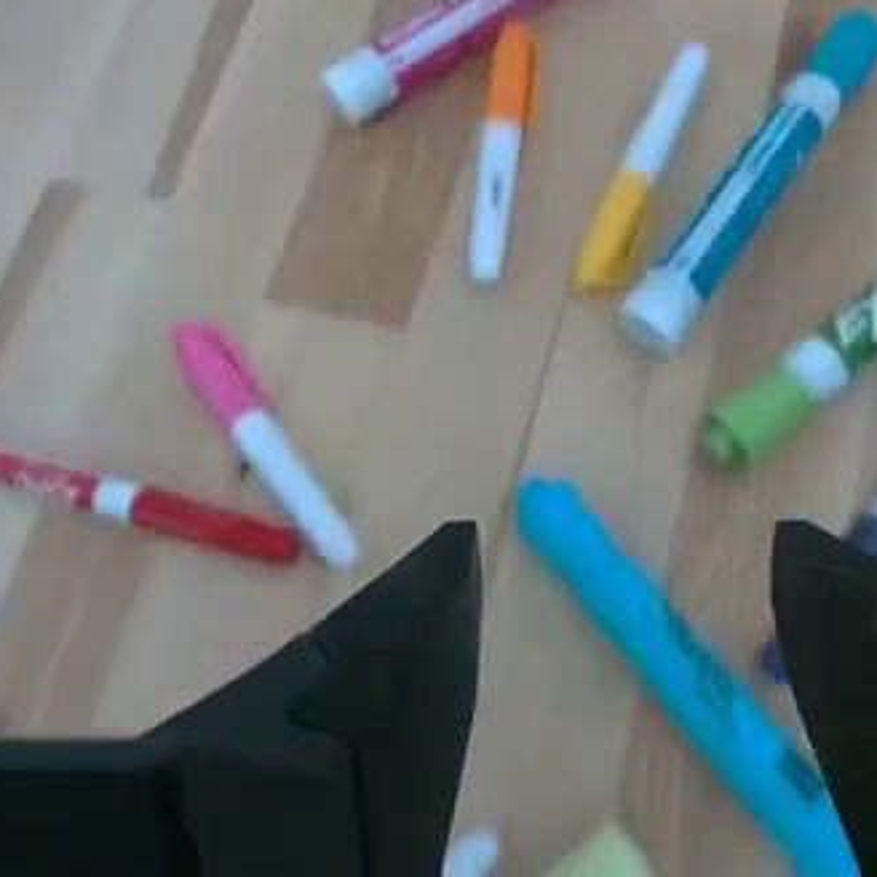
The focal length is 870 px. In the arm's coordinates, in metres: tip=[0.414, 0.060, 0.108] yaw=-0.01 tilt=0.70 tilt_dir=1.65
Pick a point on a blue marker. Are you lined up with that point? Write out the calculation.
Blue marker: at (675, 677)
Spot straight below the gripper: (621, 617)
Gap right in the image: about 0.011 m
Gap up in the image: about -0.013 m
Image right, in the arm's axes = (cos(yaw), sin(yaw)) = (cos(-0.01), sin(-0.01)) = (1.000, -0.010)
Image up, in the arm's axes = (-sin(yaw), cos(yaw)) = (0.010, 1.000)
Move = gap right * image right + gap up * image up = 0.011 * (1.000, -0.010) + (-0.013) * (0.010, 1.000) = (0.011, -0.013) m
Target = tip + move = (0.414, 0.060) + (0.011, -0.013) = (0.425, 0.047) m
Length of the move = sqrt(0.011^2 + (-0.013)^2) = 0.017 m
Lined up (within 0.02 m)? 0.017 < 0.02, so yes
